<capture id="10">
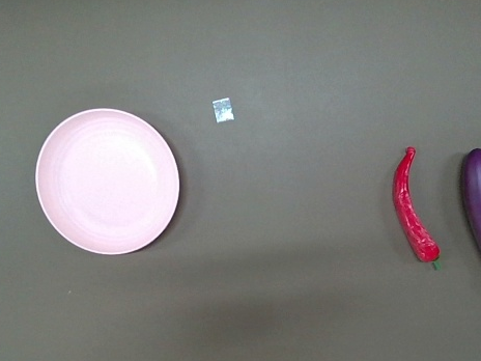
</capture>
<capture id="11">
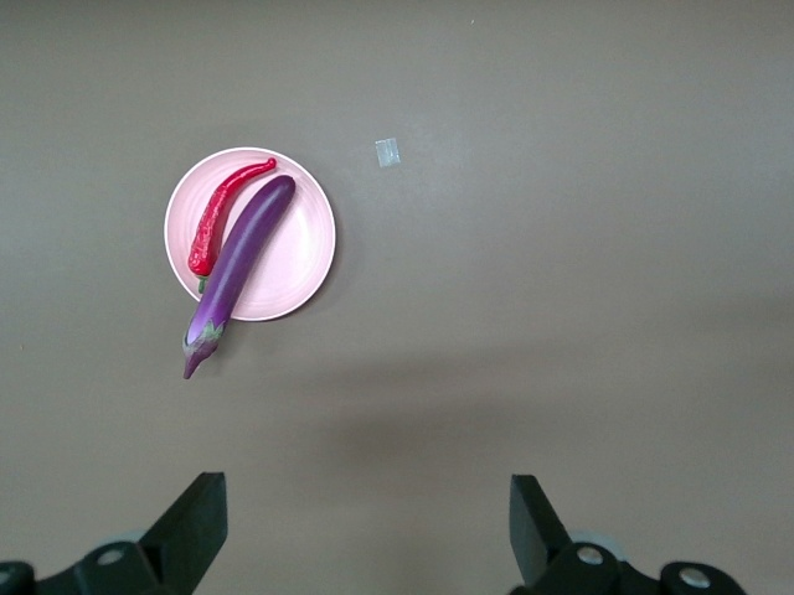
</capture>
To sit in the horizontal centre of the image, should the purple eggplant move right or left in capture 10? left
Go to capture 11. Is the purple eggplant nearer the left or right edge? left
